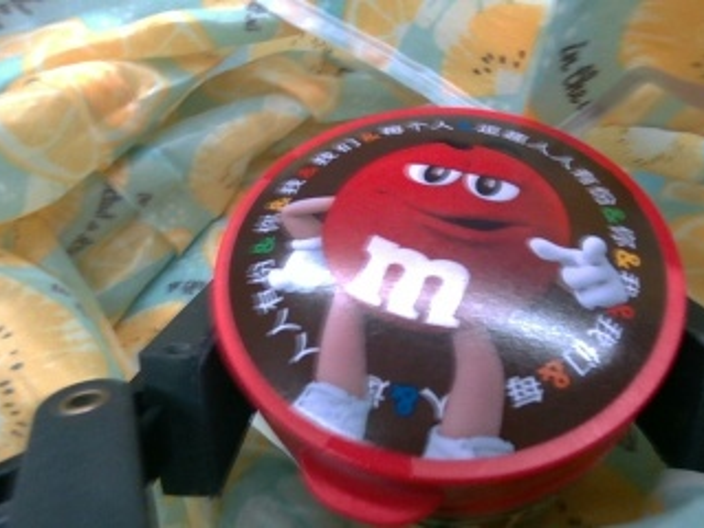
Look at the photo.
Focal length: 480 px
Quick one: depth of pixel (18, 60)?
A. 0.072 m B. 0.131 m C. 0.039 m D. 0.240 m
B
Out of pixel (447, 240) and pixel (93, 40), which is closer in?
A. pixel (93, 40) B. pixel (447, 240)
B
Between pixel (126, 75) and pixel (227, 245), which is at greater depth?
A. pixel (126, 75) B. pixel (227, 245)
A
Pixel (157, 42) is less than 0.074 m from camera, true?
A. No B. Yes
A
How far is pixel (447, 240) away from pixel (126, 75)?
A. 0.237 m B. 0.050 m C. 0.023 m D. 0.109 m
D
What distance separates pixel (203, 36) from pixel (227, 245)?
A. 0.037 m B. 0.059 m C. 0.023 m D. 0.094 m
D
